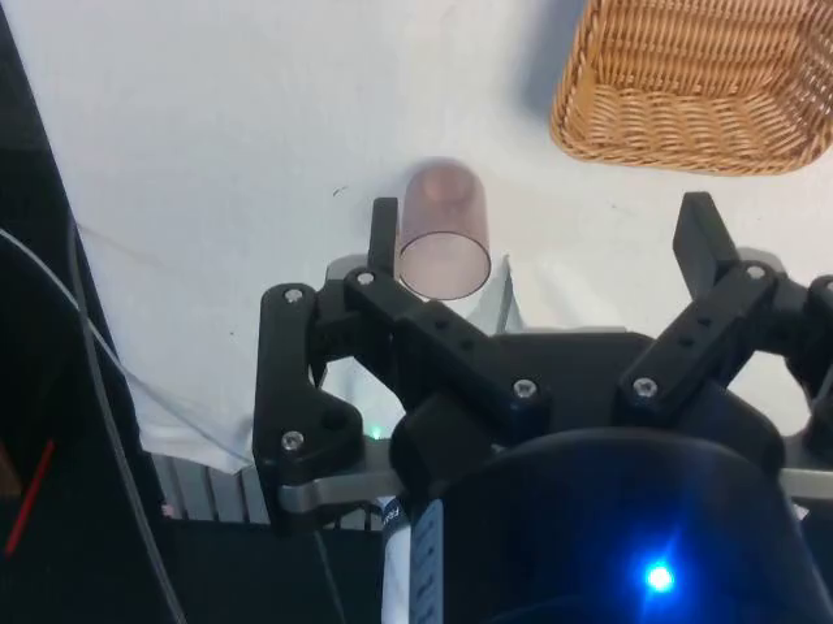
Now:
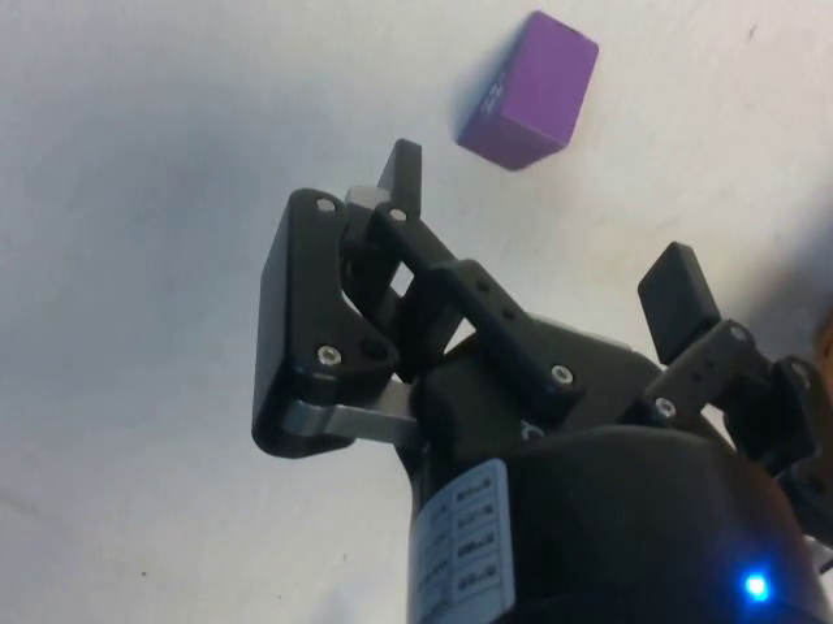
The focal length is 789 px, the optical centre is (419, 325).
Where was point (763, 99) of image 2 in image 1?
out of view
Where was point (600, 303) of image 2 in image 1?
[430, 78]
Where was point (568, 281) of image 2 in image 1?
[402, 68]
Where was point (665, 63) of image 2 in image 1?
out of view
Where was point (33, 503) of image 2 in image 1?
[147, 293]
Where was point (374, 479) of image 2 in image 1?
[343, 238]
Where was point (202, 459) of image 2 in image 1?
[233, 243]
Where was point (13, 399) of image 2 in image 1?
[113, 220]
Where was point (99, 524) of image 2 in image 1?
[190, 302]
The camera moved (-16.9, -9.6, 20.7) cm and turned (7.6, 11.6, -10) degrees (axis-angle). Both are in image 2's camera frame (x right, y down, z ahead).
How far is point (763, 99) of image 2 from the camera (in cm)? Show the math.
Same point in image 1: out of view, so can't triangulate
Estimated depth ≈ 30.6 cm
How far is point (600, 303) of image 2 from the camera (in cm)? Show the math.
Same point in image 1: (430, 78)
Lens distortion: small
Without the rotation = (430, 78) rotated by (-7.6, -11.6, 10) degrees = (305, 178)
Disparity in x = 305 - 600 = -295 px
Pixels from centre = 305 - 419 = -114 px
Depth = (focal length × move right - pixels from centre × move ahead) / disparity = (789 × (-16.9) - (-114) × 20.7) / (-295) = (-13334.1 - (-2359.8)) / (-295) = -10974.3 / (-295) = 37.2 cm
